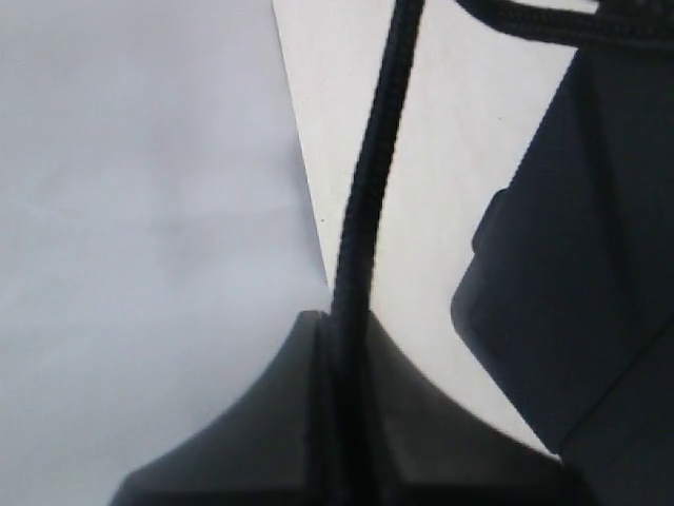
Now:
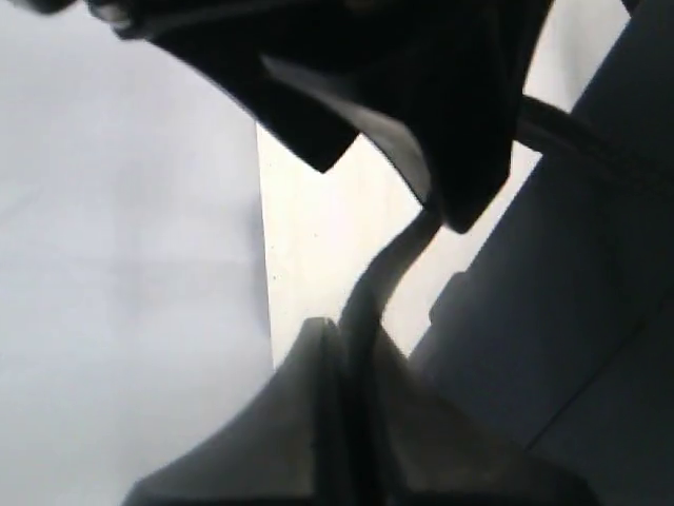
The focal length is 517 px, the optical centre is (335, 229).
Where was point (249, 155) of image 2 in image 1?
[281, 93]
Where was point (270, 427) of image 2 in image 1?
on the gripper
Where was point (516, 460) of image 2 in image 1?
on the gripper
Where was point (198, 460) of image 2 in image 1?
on the gripper
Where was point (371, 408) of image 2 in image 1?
on the gripper
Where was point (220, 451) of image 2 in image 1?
on the gripper
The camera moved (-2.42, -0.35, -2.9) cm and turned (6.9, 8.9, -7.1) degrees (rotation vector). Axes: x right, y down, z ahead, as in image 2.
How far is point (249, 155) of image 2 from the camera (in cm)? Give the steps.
In image 1: (281, 93)
Lens distortion: small
Corrected for the turn = (281, 93) rotated by (-6.9, -8.9, 7.1) degrees = (214, 145)
Disparity in x = 214 − 249 = -35 px
Pixels from centre = 214 − 335 = -121 px
Depth = (focal length × move right − pixels from centre × move ahead) ÷ disparity = (517 × (-2.42) − (-121) × (-2.9)) ÷ (-35) = (-1251.14 − 350.9) ÷ (-35) = -1602.04 ÷ (-35) = 45.8 cm
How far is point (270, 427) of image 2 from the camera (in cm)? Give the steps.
In image 1: it moves with the camera, so can't triangulate
Depth by eye ≈ 6.8 cm
